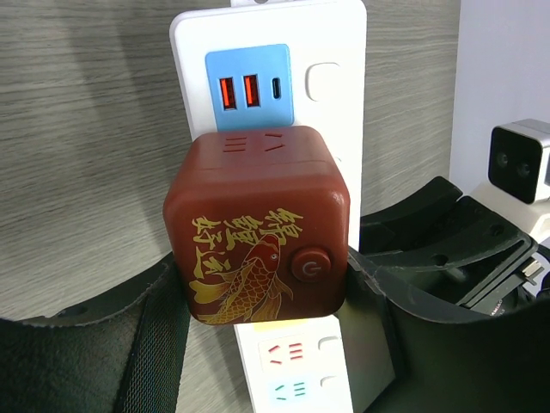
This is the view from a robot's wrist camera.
Prompt: Verify: width of the power button at (312, 264) > 0.03 metres?
Response: No

Prompt: How far does the plug at (256, 204) lie from the point of view of this shot? Measure in m.
Response: 0.096 metres

Prompt: Does the plug at (256, 204) have a width larger than 0.02 metres?
Response: Yes

